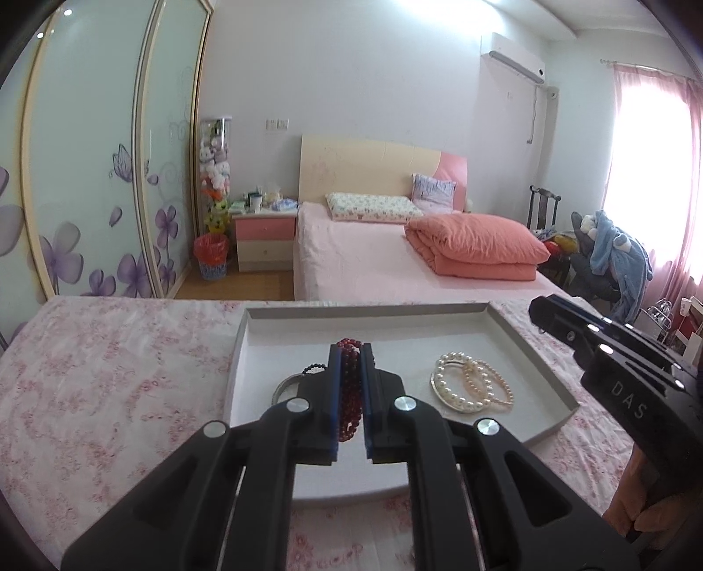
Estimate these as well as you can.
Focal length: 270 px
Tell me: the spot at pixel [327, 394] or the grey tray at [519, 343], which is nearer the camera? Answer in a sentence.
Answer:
Pretty sure it's the spot at pixel [327, 394].
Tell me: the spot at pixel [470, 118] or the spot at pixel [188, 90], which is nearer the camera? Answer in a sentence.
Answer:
Pretty sure it's the spot at pixel [188, 90].
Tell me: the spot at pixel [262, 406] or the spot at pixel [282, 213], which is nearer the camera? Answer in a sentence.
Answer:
Pretty sure it's the spot at pixel [262, 406].
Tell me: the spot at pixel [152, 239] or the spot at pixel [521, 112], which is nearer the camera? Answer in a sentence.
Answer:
Pretty sure it's the spot at pixel [152, 239].
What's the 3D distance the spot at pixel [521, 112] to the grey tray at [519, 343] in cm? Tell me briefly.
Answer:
Approximately 301 cm.
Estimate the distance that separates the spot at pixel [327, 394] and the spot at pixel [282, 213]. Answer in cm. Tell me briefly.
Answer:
About 184 cm.
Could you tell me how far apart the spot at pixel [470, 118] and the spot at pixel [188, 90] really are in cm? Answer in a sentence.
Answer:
I get 239 cm.
